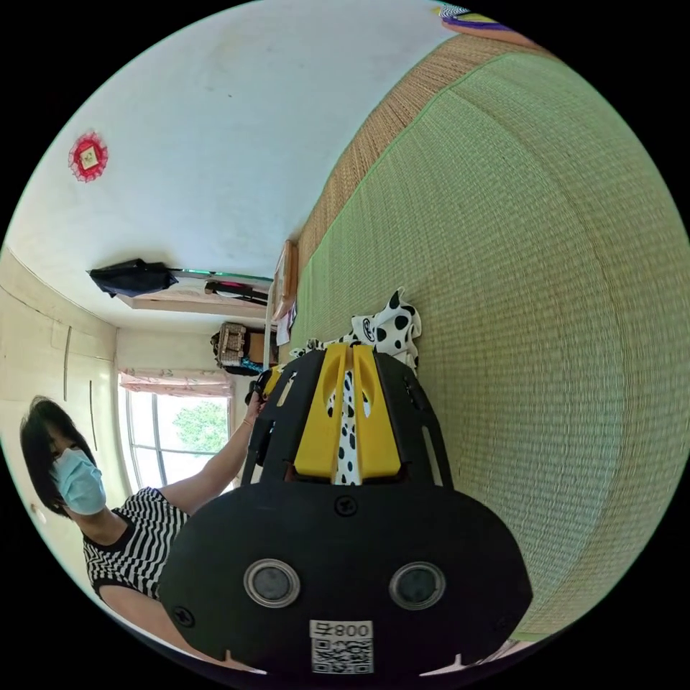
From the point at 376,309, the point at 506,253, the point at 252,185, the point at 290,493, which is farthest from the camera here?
the point at 252,185

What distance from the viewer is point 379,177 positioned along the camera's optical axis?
34.8cm

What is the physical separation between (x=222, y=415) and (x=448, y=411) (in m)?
3.739

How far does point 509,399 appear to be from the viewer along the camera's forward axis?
0.480ft

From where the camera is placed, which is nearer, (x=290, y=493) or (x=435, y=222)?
(x=290, y=493)

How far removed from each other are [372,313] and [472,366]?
21.9 centimetres

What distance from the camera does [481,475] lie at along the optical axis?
0.513ft

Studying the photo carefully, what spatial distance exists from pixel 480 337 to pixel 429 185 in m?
0.247

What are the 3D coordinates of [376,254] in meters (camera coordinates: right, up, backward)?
(0.056, 0.187, -0.360)

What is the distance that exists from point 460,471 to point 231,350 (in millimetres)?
2749

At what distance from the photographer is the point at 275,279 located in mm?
1264

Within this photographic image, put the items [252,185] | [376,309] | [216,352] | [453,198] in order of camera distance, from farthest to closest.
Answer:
[216,352] > [252,185] > [376,309] > [453,198]

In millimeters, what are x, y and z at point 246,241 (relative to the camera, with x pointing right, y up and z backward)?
(-597, 645, -992)

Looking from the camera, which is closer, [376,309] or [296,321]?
[376,309]

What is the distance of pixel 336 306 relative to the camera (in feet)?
1.705

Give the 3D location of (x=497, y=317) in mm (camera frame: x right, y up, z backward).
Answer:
(146, 33, -164)

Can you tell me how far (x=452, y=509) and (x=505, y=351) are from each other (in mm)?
169

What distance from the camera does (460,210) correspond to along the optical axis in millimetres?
192

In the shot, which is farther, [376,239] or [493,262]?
[376,239]

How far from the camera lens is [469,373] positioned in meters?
0.189

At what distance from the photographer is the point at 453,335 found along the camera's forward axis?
21.1cm

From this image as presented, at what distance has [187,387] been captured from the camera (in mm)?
2615

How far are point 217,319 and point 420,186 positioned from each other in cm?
274.4
